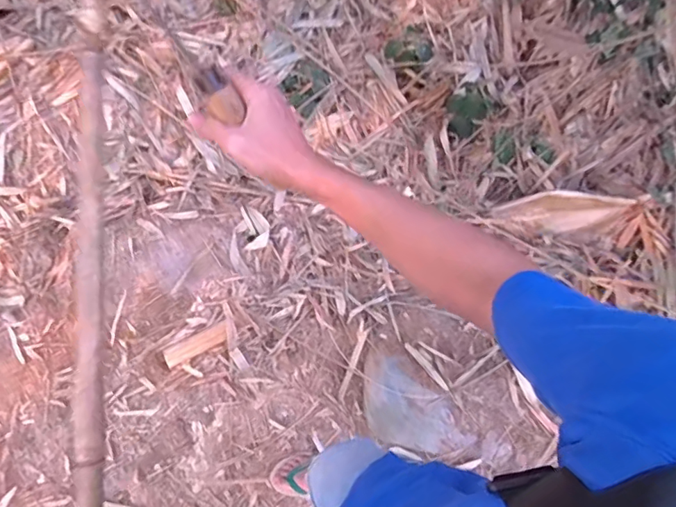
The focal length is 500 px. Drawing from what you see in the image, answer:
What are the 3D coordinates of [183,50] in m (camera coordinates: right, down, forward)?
(-0.668, -0.877, 2.176)

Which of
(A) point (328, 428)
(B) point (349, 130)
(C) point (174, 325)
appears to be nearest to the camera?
(A) point (328, 428)

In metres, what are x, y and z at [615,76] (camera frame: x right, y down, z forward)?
(0.887, -0.566, 1.613)

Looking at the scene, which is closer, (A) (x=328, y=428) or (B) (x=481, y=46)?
(A) (x=328, y=428)

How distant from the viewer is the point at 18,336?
191.2 centimetres

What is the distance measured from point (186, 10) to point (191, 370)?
61.83 inches

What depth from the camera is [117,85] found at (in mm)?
2126

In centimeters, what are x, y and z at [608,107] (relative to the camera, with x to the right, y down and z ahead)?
(88.4, -47.6, 164.8)

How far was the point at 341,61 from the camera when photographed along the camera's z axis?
2.01m

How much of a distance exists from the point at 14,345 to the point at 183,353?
743mm

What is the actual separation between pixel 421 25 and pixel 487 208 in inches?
28.93

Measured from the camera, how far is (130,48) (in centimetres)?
217.5

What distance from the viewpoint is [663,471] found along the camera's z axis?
7.89 inches

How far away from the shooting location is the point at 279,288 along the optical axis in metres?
1.71

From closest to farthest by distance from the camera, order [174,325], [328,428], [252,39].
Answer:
[328,428], [174,325], [252,39]

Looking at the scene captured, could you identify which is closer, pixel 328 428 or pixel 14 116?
pixel 328 428

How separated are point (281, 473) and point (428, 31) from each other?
1.58 m

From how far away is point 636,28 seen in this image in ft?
5.29

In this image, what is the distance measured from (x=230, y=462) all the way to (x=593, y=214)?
1.37m

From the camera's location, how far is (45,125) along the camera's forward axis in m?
2.16

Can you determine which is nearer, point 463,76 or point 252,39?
point 463,76

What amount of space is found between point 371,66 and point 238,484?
1547 mm

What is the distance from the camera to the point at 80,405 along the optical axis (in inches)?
18.39
